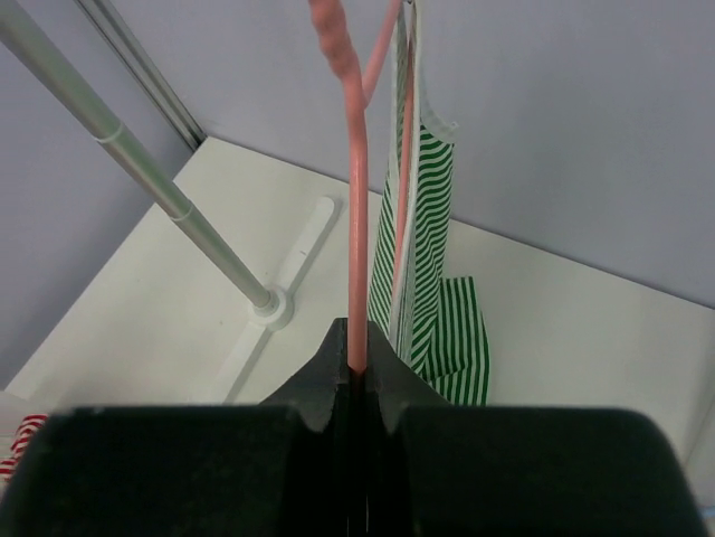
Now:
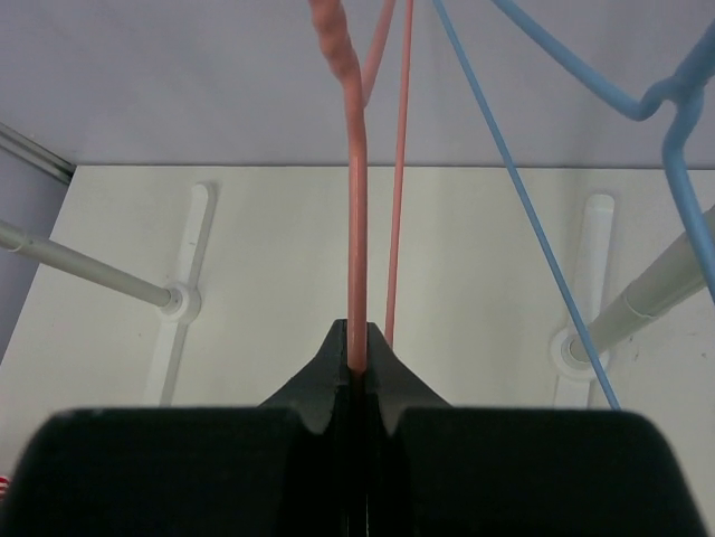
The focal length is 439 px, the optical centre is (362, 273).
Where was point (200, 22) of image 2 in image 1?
[427, 60]
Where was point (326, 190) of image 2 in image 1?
[454, 247]
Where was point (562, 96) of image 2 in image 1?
out of view
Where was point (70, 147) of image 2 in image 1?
[212, 117]
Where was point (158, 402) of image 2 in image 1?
[222, 400]
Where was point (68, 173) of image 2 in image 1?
[197, 141]
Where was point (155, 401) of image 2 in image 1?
[220, 398]
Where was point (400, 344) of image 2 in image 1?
hidden
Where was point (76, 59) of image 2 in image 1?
[277, 51]
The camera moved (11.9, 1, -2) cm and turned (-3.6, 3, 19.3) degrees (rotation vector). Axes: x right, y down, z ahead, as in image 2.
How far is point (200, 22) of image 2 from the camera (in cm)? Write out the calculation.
In image 1: (427, 60)
Lens distortion: small
Without the rotation = (427, 60) rotated by (3.6, -3, -19.3) degrees = (325, 20)
Parallax in x = 325 - 200 = 125 px
Pixels from centre = 325 - 362 = -37 px
Depth = (focal length * move right - pixels from centre * move ahead) / parallax = (439 * 11.9 - (-37) * (-2)) / 125 = (5224.1 - 74) / 125 = 5150.1 / 125 = 41.2 cm
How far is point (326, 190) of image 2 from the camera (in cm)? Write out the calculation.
In image 1: (454, 247)
Lens distortion: small
Without the rotation = (454, 247) rotated by (3.6, -3, -19.3) degrees = (413, 195)
Parallax in x = 413 - 326 = 87 px
Pixels from centre = 413 - 362 = 51 px
Depth = (focal length * move right - pixels from centre * move ahead) / parallax = (439 * 11.9 - 51 * (-2)) / 87 = (5224.1 - (-102)) / 87 = 5326.1 / 87 = 61.2 cm
